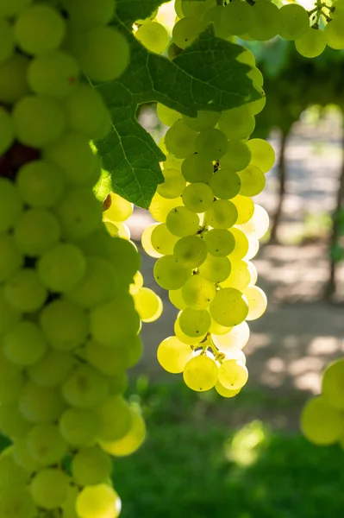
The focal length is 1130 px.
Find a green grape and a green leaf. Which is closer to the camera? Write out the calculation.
Green grape: at (104, 53), depth ≈ 32.8 cm
Green leaf: at (172, 90), depth ≈ 40.6 cm
Depths: 32.8 < 40.6
Answer: green grape
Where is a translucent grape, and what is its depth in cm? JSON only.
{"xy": [201, 373], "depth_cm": 43.9}
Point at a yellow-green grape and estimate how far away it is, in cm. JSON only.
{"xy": [128, 438], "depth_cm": 34.0}
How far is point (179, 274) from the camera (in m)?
0.448
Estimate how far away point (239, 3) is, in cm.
40.0
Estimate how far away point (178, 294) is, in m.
0.461
